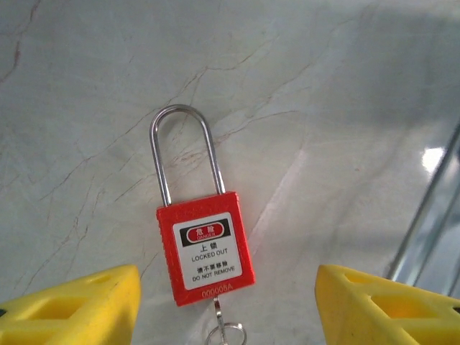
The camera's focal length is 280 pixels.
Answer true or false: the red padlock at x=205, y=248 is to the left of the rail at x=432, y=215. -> true
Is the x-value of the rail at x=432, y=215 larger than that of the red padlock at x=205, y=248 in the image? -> yes
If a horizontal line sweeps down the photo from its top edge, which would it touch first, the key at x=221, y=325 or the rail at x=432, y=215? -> the rail
